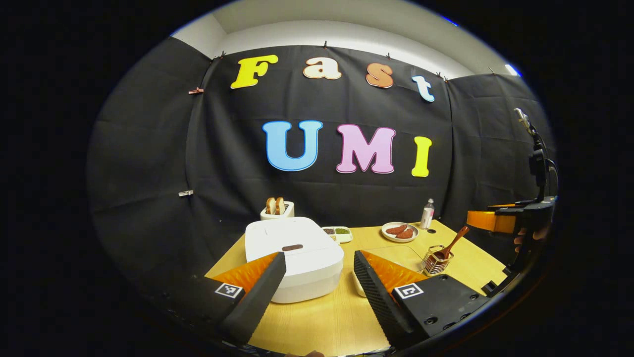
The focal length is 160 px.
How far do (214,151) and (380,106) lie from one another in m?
1.024

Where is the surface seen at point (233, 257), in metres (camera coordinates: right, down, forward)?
(-0.341, 0.346, 0.512)

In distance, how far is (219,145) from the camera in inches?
30.60

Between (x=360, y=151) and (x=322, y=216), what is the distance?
18.42 inches

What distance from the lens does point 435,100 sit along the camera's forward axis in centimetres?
72.2

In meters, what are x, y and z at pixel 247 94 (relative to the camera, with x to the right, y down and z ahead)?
(-0.419, -0.600, 0.753)

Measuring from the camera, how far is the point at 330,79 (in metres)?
0.752

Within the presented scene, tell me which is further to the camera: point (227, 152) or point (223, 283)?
point (227, 152)

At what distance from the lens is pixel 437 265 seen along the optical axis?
33.0cm

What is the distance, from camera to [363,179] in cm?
85.9

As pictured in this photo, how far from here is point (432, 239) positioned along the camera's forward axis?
0.609 meters

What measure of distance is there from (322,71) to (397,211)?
3.550 ft

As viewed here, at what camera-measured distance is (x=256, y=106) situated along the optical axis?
772mm

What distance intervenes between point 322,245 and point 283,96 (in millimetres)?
860

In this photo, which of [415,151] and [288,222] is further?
[415,151]

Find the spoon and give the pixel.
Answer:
(453, 243)

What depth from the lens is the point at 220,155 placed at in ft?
2.602

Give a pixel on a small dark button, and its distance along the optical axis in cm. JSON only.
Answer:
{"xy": [292, 247], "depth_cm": 35.5}

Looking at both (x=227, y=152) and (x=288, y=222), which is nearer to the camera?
(x=288, y=222)
